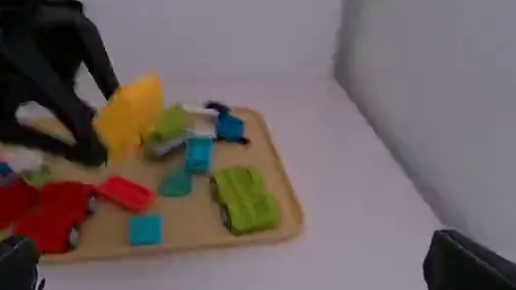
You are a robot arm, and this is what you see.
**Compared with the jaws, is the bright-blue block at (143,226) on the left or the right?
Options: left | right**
left

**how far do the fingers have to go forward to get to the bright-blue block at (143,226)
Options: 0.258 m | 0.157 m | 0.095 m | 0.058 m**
0.258 m

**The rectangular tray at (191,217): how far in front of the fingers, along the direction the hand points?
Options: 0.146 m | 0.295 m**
0.295 m

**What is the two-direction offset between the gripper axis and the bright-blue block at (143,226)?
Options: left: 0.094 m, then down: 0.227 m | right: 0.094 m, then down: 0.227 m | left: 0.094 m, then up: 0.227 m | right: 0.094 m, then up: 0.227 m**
left: 0.094 m, then down: 0.227 m

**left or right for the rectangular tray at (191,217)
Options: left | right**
left

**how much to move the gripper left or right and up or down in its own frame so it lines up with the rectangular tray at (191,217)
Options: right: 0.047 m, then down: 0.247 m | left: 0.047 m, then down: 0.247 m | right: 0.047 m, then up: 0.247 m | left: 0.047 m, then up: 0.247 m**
left: 0.047 m, then down: 0.247 m

